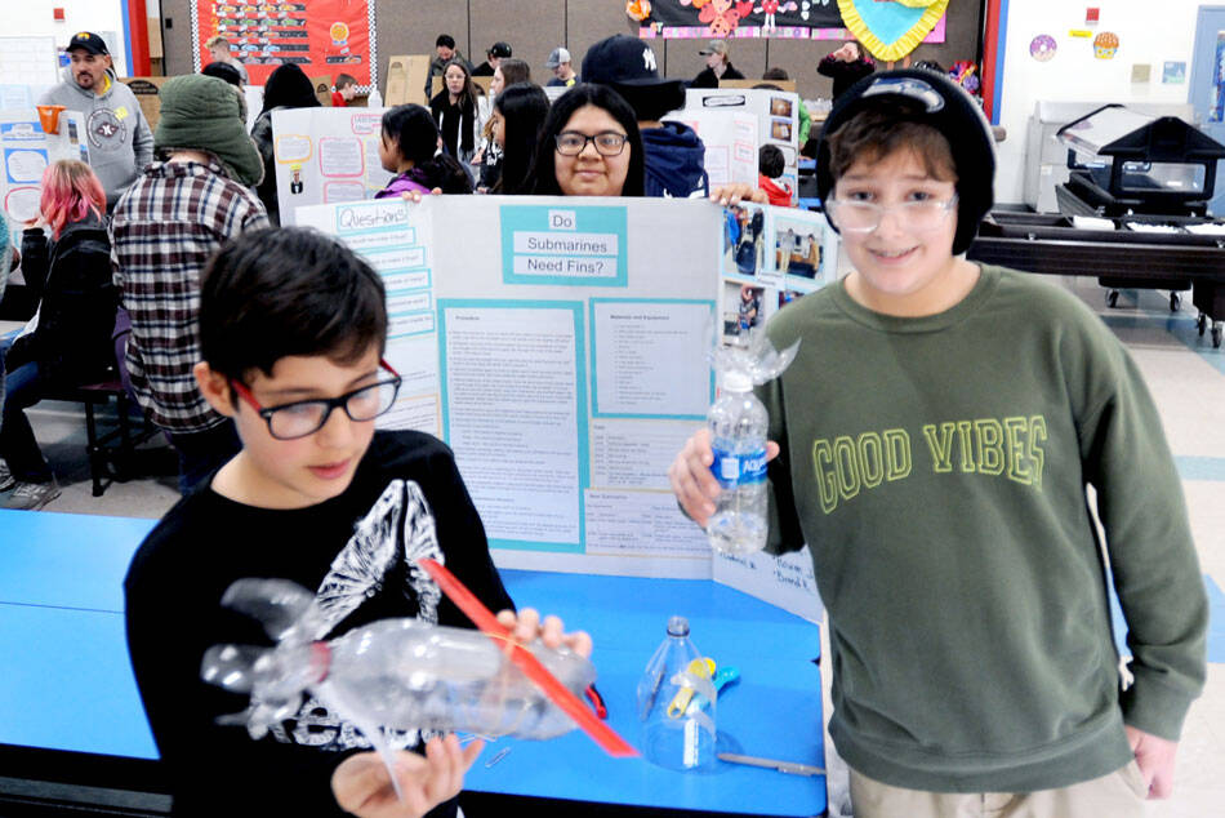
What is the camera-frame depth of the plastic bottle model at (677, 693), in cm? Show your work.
Edges: (676, 615), (676, 770)
True size across the view: about 25.9 cm
Apparent size = 770 - 615 = 155 px
Focal length: about 1110 px
Depth = focal length * true size / apparent size = 1110 * 25.9 / 155 = 185.5 cm
